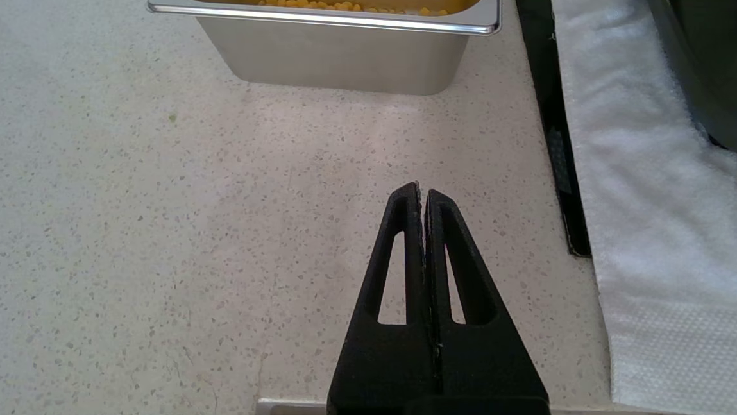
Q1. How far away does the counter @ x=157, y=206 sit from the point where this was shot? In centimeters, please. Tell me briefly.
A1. The estimated depth of the counter @ x=157, y=206 from the camera is 31.8 cm.

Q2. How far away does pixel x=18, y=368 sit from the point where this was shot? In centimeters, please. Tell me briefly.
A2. Pixel x=18, y=368 lies at roughly 26.5 cm from the camera.

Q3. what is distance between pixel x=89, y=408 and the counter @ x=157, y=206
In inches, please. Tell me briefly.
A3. Pixel x=89, y=408 and the counter @ x=157, y=206 are 5.5 in apart.

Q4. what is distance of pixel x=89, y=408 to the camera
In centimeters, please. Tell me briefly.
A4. Measured from the camera, pixel x=89, y=408 is 25.0 cm away.

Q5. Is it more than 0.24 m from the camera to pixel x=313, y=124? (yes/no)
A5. yes

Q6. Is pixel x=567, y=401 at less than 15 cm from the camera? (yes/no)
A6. no

